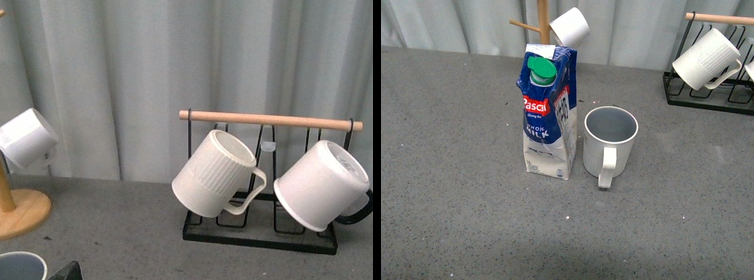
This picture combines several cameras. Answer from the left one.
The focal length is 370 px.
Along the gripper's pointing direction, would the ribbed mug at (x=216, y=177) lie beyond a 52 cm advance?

nope

